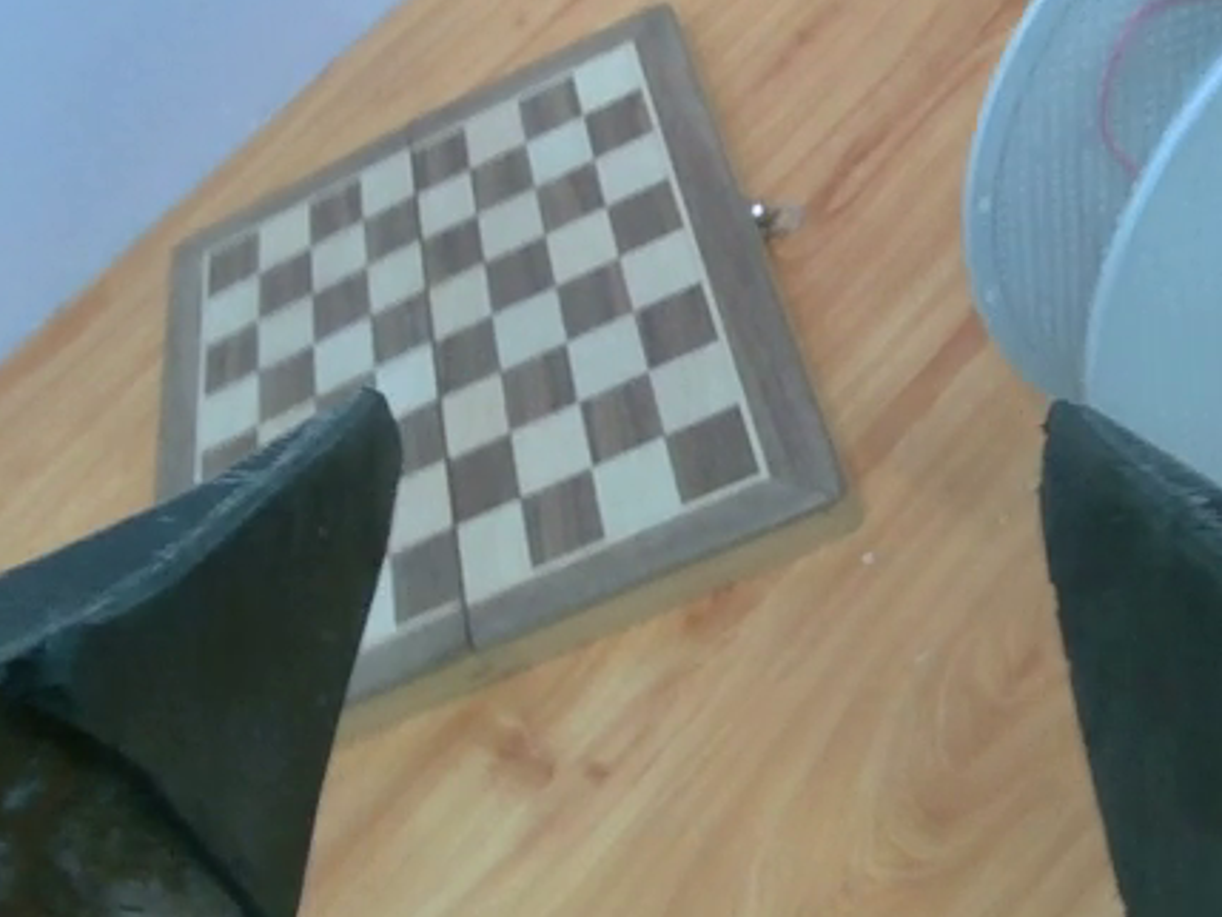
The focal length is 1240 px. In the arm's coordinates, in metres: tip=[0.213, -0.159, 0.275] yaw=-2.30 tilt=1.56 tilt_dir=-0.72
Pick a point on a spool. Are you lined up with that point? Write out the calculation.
Spool: pixel (1203, 308)
Going straight down, the gripper lands at: (1083, 886)
Gap right in the picture ≈ 0.064 m
Gap up in the picture ≈ 0.079 m
Picture right, in the arm's axes = (cos(yaw), sin(yaw)) = (cos(-2.30), sin(-2.30)) = (-0.666, -0.746)
Picture up, in the arm's axes = (-sin(yaw), cos(yaw)) = (0.746, -0.666)
Move = gap right × picture right + gap up × picture up = 0.064 × (-0.666, -0.746) + 0.079 × (0.746, -0.666) = (0.016, -0.100) m
New position = tip + move = (0.213, -0.159) + (0.016, -0.100) = (0.229, -0.259) m
Distance to move = √(0.016² + (-0.100)²) = 0.101 m
Lined up (within 0.02 m)? 0.101 ≥ 0.02, so no
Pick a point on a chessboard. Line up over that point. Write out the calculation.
Chessboard: pixel (505, 269)
Going straight down, the gripper lands at: (1083, 886)
Gap right in the picture ≈ -0.197 m
Gap up in the picture ≈ 0.253 m
Picture right, in the arm's axes = (cos(yaw), sin(yaw)) = (cos(-2.30), sin(-2.30)) = (-0.666, -0.746)
Picture up, in the arm's axes = (-sin(yaw), cos(yaw)) = (0.746, -0.666)
Move = gap right × picture right + gap up × picture up = -0.197 × (-0.666, -0.746) + 0.253 × (0.746, -0.666) = (0.320, -0.022) m
New position = tip + move = (0.213, -0.159) + (0.320, -0.022) = (0.533, -0.181) m
Distance to move = √(0.320² + (-0.022)²) = 0.321 m
Lined up already (within 0.02 m)? 0.321 ≥ 0.02, so no
